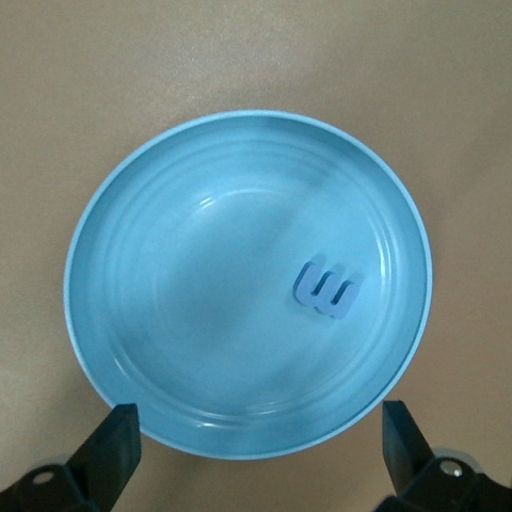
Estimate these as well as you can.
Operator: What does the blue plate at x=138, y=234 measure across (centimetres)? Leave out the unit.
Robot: 19.5
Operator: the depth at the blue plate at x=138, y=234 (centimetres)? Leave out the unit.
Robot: 22.1
